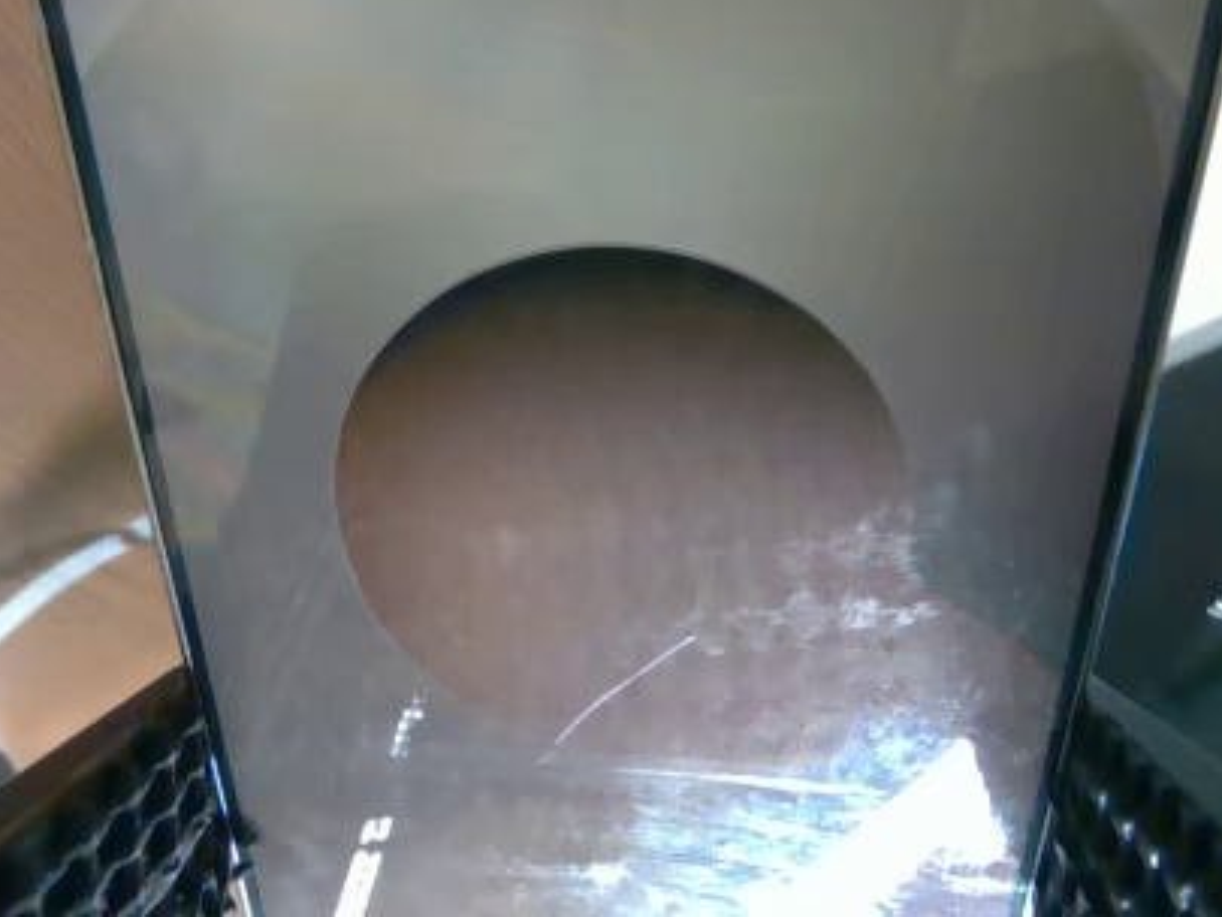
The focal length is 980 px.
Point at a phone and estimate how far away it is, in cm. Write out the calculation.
Pixel: (638, 405)
Edge pixels: (125, 372), (1151, 372)
Size in the image = 1151 - 125 = 1026 px
Real size ≈ 8.0 cm
Distance from the camera = focal length * real size / size in the image = 980 * 8.0 / 1026 = 7.6 cm
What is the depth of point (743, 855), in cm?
9.4
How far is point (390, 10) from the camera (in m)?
0.07
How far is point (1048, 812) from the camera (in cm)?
9.1
